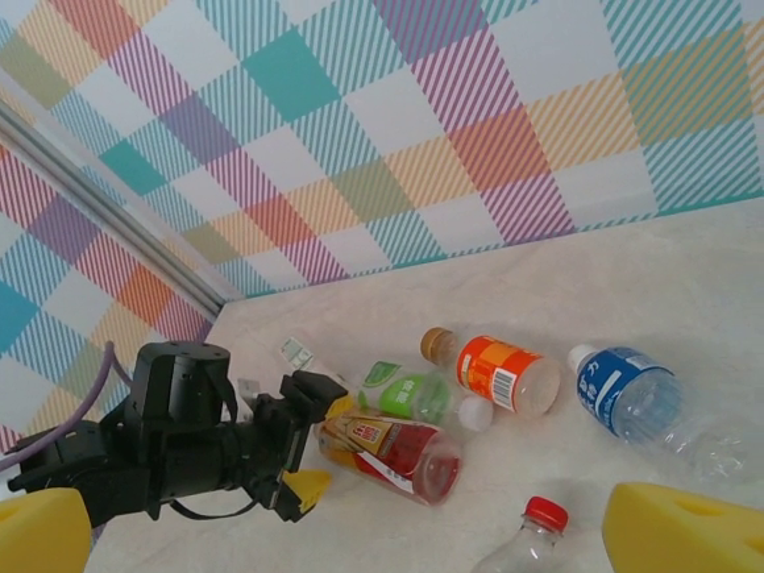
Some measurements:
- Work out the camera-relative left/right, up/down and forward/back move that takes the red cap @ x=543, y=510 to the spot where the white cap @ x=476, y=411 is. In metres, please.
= left 0.027, up 0.059 and forward 0.092
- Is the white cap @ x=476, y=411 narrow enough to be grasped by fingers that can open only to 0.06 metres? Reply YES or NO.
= YES.
